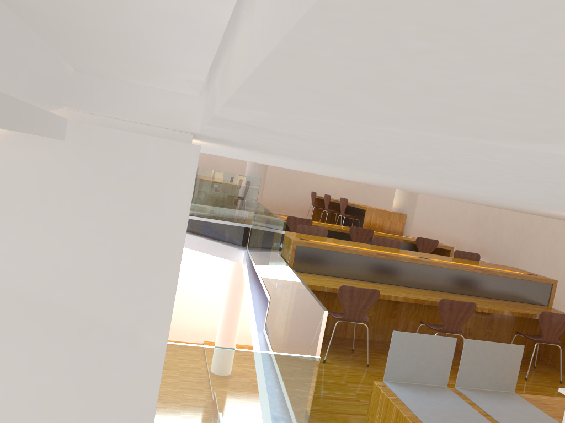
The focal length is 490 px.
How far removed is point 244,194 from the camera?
25.8ft

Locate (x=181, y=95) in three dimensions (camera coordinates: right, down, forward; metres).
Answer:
(-0.24, -0.28, 1.17)

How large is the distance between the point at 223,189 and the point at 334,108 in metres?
7.35

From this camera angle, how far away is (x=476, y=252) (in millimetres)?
9366

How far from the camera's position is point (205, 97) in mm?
1147

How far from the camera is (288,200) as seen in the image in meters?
11.8

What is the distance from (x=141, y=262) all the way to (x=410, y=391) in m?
2.31

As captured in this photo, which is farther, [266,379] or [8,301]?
[266,379]

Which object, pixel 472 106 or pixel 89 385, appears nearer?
pixel 472 106

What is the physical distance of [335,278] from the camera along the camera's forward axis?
494cm

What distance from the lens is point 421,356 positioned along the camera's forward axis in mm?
3139

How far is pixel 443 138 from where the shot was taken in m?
0.56

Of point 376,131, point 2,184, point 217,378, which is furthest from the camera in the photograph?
point 217,378

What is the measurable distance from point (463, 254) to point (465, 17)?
6.51 m

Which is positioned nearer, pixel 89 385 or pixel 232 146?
pixel 89 385

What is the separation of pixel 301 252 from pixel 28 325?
12.5 ft

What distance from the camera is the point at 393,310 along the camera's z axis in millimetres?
5150

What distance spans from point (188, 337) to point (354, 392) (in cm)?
858

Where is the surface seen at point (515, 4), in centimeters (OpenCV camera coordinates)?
(9, -8, 18)

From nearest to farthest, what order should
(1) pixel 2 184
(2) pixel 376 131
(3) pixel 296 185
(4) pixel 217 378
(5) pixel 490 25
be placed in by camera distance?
(5) pixel 490 25
(2) pixel 376 131
(1) pixel 2 184
(4) pixel 217 378
(3) pixel 296 185

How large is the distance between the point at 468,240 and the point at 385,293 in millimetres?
5747

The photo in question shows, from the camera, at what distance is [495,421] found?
2800 mm

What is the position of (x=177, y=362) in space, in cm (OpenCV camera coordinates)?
(-58, 83, 269)
